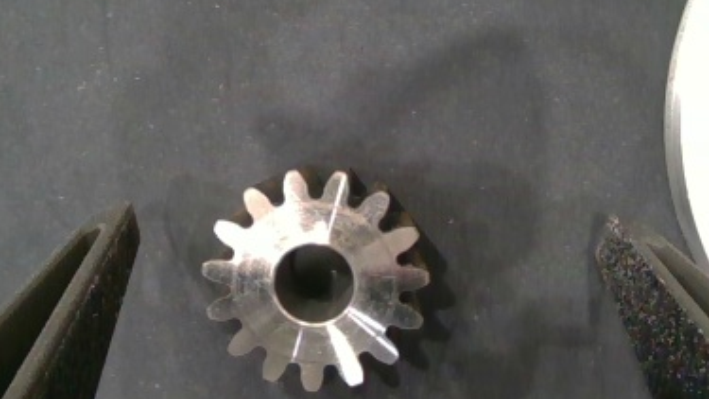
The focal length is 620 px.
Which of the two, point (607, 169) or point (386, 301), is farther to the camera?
point (607, 169)

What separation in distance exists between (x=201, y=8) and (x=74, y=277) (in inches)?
2.52

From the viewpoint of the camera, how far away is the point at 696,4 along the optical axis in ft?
0.399

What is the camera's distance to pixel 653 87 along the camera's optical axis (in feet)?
0.429

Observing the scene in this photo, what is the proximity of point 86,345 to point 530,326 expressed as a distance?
0.092 m

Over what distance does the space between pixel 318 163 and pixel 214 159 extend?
0.023 meters

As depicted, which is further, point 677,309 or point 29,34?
point 29,34

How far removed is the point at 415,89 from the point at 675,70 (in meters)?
0.050

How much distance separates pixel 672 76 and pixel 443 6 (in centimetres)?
4.7

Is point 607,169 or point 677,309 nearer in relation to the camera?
point 677,309

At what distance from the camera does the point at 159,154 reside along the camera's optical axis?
0.437ft

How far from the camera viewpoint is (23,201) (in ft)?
0.442

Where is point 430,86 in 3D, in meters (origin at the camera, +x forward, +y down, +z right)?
(0.131, -0.023, 0.015)

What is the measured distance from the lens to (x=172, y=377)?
0.139 m

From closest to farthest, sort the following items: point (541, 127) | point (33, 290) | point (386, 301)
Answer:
point (33, 290) < point (386, 301) < point (541, 127)

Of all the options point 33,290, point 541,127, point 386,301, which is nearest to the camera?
point 33,290

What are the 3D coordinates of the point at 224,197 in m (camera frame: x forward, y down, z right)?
(0.134, 0.000, -0.029)

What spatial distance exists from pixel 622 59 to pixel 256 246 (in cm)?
8.3

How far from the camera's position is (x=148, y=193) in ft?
0.440

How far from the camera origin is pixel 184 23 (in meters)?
0.130

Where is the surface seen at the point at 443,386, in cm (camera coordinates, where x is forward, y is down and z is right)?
(13.8, 4.3, 2.0)

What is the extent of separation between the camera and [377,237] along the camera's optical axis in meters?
0.110

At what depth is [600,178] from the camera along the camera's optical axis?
133mm
